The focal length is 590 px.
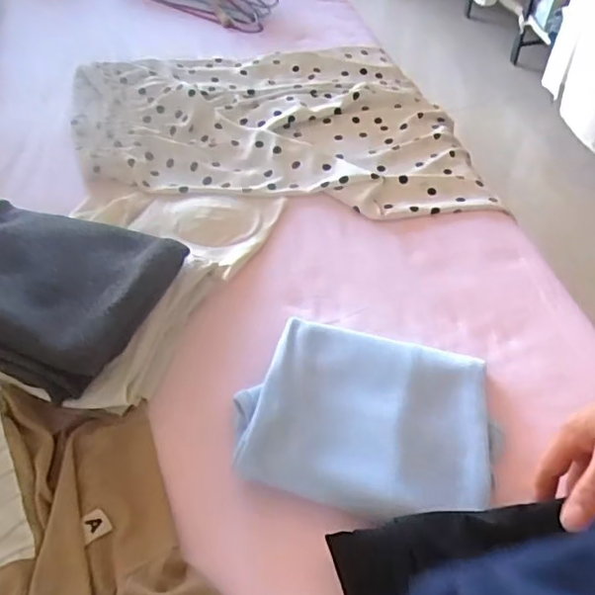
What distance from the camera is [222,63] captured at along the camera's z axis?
0.909 metres

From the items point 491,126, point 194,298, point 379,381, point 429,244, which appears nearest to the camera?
point 379,381

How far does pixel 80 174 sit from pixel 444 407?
521mm

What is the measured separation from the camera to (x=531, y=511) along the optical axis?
419mm

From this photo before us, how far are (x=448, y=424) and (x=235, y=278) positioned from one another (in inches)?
10.03

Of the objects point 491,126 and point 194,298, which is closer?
point 194,298

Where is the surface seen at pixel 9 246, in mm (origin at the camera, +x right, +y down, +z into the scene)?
(-270, -48, 549)

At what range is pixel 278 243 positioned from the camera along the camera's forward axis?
647mm

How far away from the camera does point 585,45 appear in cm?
138.3

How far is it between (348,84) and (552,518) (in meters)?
0.648

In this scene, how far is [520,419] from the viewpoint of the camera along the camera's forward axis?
52.2 cm

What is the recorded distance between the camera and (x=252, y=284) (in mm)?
601

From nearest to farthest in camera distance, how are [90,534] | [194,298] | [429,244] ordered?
[90,534], [194,298], [429,244]

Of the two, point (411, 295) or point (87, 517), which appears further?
point (411, 295)

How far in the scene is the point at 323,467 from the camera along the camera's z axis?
1.464 feet

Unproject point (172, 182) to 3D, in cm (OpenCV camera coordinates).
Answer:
(-15.4, -14.2, 72.4)

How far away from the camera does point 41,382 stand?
472mm

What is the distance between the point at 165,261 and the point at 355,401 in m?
0.210

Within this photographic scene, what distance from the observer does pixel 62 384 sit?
0.473 metres

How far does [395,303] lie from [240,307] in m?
0.157

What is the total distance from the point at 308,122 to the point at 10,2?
1.967 ft

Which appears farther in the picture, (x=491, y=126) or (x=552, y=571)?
(x=491, y=126)

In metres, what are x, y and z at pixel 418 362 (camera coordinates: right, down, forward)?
(0.107, 0.057, 0.520)
